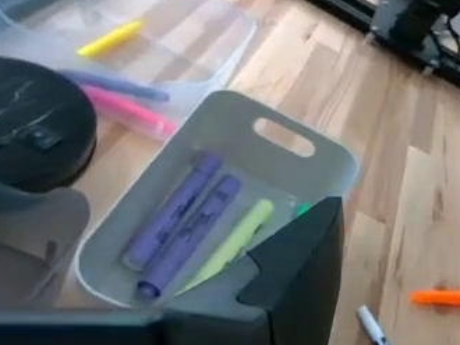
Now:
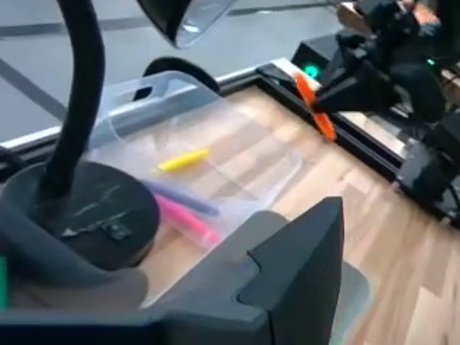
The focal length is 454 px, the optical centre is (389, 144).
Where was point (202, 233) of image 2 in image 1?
[153, 123]
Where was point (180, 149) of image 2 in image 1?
[104, 25]
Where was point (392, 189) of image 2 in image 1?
[367, 42]
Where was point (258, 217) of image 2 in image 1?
[216, 99]
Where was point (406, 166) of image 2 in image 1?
[379, 14]
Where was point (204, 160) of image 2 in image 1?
[138, 35]
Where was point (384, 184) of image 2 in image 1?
[357, 37]
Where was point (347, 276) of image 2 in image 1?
[329, 152]
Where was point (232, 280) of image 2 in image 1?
on the gripper
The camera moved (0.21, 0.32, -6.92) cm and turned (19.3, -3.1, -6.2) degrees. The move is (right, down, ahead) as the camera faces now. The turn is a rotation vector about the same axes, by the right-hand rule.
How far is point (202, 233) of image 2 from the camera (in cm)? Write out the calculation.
In image 1: (153, 123)
Lens distortion: small
With the camera's turn undone = (153, 123) rotated by (-19.3, 3.1, 6.2) degrees = (172, 253)
Shift in x = 172 - 202 = -30 px
Pixels from centre = 172 - 389 = -217 px
Depth = (focal length * move right - pixels from centre * move ahead) / shift = (454 * 0.21 - (-217) * (-6.92)) / (-30) = (95.34 - 1501.64) / (-30) = -1406.3 / (-30) = 46.9 cm
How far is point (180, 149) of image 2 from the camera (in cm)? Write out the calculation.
In image 1: (104, 25)
Lens distortion: small
With the camera's turn undone = (104, 25) rotated by (-19.3, 3.1, 6.2) degrees = (153, 155)
Shift in x = 153 - 180 = -27 px
Pixels from centre = 153 - 389 = -236 px
Depth = (focal length * move right - pixels from centre * move ahead) / shift = (454 * 0.21 - (-236) * (-6.92)) / (-27) = (95.34 - 1633.12) / (-27) = -1537.78 / (-27) = 57.0 cm
